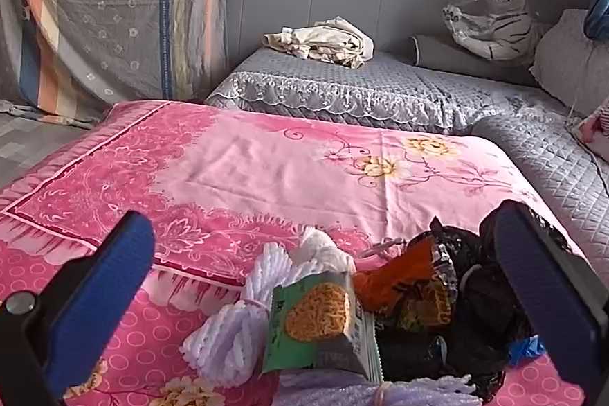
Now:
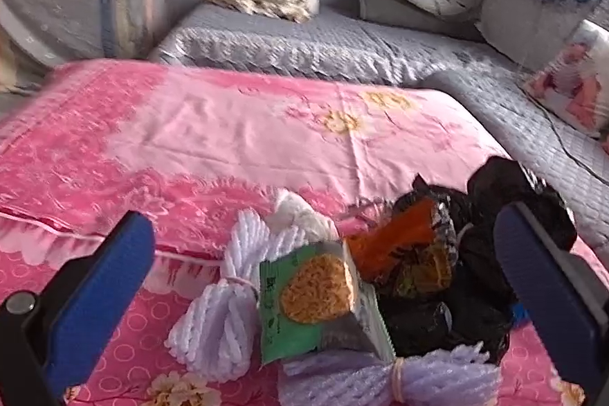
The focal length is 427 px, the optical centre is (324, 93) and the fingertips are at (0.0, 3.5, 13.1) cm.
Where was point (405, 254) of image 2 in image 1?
[408, 289]
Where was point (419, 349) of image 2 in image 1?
[409, 376]
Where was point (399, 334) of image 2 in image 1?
[395, 362]
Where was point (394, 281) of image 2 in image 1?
[398, 314]
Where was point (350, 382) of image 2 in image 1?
[336, 397]
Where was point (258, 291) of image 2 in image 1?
[269, 312]
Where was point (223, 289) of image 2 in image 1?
[240, 310]
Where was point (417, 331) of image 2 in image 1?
[413, 361]
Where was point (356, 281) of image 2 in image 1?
[353, 308]
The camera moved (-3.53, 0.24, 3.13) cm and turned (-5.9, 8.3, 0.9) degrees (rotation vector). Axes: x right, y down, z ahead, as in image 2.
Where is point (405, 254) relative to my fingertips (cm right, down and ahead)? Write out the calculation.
Same point in image 1: (408, 289)
Lens distortion: large, but it mostly cancels out here
Corrected for the turn = (408, 289) rotated by (5.9, -8.3, -0.9) degrees = (346, 234)
Shift in x = 346 - 405 = -59 px
Pixels from centre = 346 - 324 = 22 px
Depth = (focal length × move right - pixels from centre × move ahead) / shift = (427 × (-3.53) - 22 × 3.13) / (-59) = (-1507.31 - 68.86) / (-59) = -1576.17 / (-59) = 26.7 cm
Right of the camera ≈ 5.4 cm
Down from the camera ≈ 10.8 cm
From the fingertips = (right, down, depth) - fingertips = (5.4, 10.8, 26.7) - (0.0, 3.5, 13.1) = (5.4, 7.3, 13.6) cm
Between the fingers? no
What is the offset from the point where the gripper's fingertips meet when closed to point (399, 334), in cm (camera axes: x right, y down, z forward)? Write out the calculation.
Same point in image 1: (395, 362)
Lens distortion: large, but it mostly cancels out here
Corrected for the turn = (395, 362) rotated by (5.9, -8.3, -0.9) degrees = (334, 300)
Shift in x = 334 - 399 = -65 px
Pixels from centre = 334 - 324 = 10 px
Depth = (focal length × move right - pixels from centre × move ahead) / shift = (427 × (-3.53) - 10 × 3.13) / (-65) = (-1507.31 - 31.3) / (-65) = -1538.61 / (-65) = 23.7 cm
Right of the camera ≈ 4.8 cm
Down from the camera ≈ 15.3 cm
From the fingertips = (right, down, depth) - fingertips = (4.8, 15.3, 23.7) - (0.0, 3.5, 13.1) = (4.8, 11.8, 10.6) cm
Between the fingers? no
